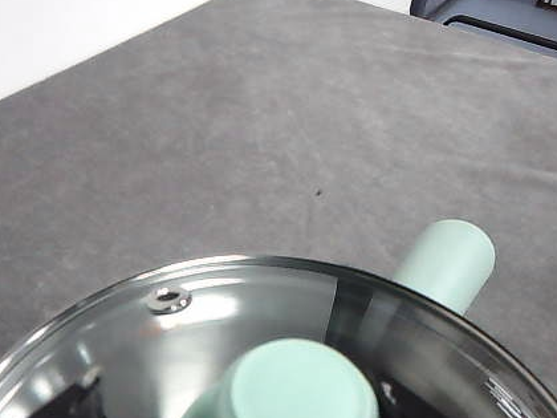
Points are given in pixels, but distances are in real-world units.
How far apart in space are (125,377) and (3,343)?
0.625 ft

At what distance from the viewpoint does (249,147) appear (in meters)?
0.50

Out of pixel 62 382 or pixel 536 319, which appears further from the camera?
pixel 536 319

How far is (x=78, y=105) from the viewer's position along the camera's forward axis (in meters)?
0.53

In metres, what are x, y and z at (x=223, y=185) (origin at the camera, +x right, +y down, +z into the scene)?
(-0.042, -0.018, 0.461)

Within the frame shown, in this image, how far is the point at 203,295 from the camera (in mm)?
186

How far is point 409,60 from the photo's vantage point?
65.4 centimetres

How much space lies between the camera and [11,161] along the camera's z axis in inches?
17.99

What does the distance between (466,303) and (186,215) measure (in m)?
0.24

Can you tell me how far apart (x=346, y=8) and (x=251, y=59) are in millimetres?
185

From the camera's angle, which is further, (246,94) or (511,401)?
(246,94)

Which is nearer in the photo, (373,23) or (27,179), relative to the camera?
(27,179)

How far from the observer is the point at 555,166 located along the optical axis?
52.4 centimetres

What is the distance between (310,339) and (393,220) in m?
0.27

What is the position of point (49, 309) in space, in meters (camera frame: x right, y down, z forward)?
(-0.137, 0.060, 0.349)

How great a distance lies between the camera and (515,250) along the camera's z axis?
436 mm

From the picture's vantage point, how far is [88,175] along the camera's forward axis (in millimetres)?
453

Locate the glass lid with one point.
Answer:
(199, 327)
